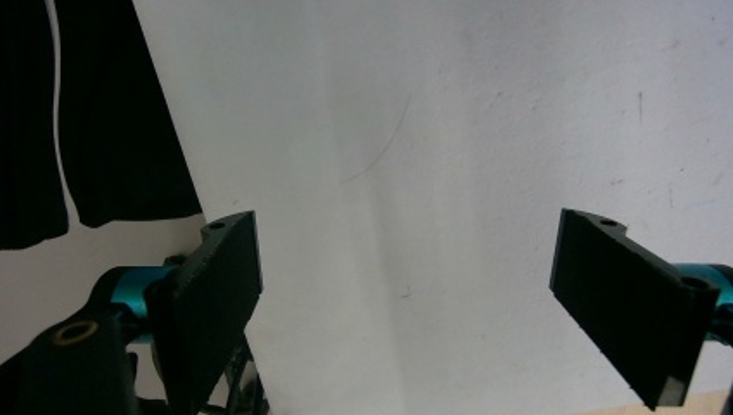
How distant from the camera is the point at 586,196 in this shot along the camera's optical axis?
0.656ft

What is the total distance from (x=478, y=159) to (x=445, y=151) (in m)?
0.02

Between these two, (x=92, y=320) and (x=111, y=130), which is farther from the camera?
(x=111, y=130)

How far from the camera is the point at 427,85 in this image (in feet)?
0.62

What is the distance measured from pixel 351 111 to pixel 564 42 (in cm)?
11.0

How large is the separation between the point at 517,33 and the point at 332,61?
92mm

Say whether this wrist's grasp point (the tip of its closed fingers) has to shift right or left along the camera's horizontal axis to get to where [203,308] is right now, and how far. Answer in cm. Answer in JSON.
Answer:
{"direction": "left", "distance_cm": 4.1}

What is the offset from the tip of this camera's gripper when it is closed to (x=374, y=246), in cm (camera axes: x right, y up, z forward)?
(-0.4, -1.5, 9.7)

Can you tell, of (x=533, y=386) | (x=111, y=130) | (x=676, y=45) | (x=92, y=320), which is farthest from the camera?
(x=111, y=130)

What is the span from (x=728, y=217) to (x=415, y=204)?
16.8 centimetres

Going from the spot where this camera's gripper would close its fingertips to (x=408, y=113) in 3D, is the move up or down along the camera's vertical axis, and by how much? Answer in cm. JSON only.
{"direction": "up", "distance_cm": 5.5}

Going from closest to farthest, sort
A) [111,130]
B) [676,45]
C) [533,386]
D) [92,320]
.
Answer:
1. [92,320]
2. [676,45]
3. [533,386]
4. [111,130]

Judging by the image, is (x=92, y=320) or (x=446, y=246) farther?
(x=446, y=246)

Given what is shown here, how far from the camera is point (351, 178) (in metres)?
0.20

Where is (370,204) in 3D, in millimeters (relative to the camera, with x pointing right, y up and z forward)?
(3, 1, 204)

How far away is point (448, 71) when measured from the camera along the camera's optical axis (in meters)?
0.19

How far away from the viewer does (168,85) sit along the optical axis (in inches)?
7.64

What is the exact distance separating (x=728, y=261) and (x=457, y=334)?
0.503ft

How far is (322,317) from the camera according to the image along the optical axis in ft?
0.72

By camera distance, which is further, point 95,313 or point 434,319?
point 434,319

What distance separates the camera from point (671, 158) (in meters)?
0.19

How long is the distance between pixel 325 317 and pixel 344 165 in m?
0.09

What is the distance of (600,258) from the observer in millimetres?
85

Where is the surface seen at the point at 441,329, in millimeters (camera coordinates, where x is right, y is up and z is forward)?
(44, -72, 219)

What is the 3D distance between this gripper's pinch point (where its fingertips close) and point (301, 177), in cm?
10.2

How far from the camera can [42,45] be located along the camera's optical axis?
0.30 metres

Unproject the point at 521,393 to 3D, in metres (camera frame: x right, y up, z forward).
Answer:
(0.095, -0.114, 0.227)
